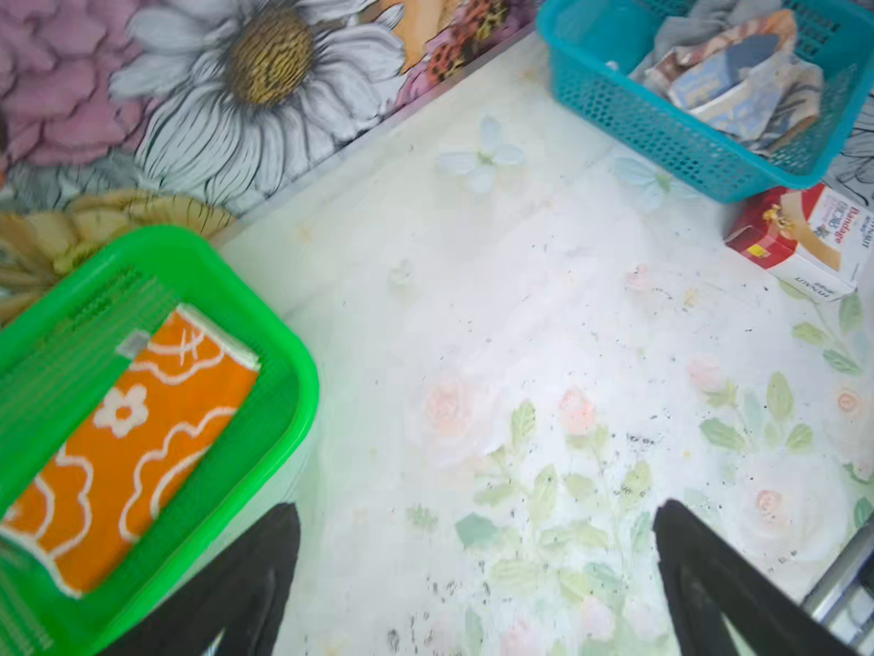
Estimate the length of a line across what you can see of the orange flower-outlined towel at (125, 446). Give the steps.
Physical size: about 12.0 cm
Endpoints: (89, 416), (178, 489)
Size in pixels = sqrt((178 - 89)^2 + (489 - 416)^2) = 115 px
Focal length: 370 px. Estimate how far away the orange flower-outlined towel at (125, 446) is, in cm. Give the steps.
Distance = focal length * physical size / size in pixels = 370 * 12.0 / 115 = 38.6 cm
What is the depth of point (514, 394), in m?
0.425
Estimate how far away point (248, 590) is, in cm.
7.6
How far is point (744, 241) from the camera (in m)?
0.455
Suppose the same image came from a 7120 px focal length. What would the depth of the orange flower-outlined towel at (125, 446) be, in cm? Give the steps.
Distance = focal length * physical size / size in pixels = 7120 * 12.0 / 115 = 743.0 cm
